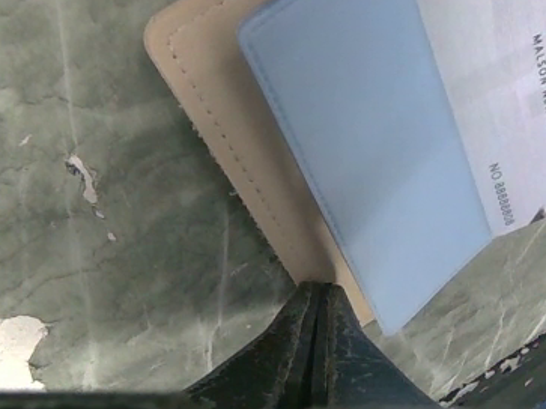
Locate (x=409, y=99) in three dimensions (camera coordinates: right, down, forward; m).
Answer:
(0.028, -0.022, 0.120)

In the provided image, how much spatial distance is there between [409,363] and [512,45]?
114mm

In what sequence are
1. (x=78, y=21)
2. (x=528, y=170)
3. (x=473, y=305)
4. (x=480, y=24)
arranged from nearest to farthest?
(x=78, y=21) < (x=480, y=24) < (x=528, y=170) < (x=473, y=305)

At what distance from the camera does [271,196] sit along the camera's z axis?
0.123 m

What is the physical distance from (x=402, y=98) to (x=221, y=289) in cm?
6.0

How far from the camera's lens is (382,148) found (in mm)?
123

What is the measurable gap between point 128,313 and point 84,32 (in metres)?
0.062

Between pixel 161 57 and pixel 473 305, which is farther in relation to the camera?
pixel 473 305

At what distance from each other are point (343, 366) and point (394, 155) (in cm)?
5.3

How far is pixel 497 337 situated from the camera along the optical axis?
0.691 feet

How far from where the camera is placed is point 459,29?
0.382 ft

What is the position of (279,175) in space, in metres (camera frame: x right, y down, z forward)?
(0.001, -0.006, 0.121)

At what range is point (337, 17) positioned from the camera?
103 millimetres

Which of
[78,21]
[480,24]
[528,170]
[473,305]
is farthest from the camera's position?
[473,305]

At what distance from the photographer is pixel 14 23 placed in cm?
9.3

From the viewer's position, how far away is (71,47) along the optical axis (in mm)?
97

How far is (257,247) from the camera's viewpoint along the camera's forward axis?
0.137 meters

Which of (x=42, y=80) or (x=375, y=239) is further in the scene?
(x=375, y=239)

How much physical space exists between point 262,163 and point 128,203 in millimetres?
27

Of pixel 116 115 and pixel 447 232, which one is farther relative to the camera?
pixel 447 232

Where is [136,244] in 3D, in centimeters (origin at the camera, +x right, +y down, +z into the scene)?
(-2.7, 0.8, 12.3)

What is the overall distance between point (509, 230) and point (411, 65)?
6.7cm

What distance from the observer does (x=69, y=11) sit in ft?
0.310
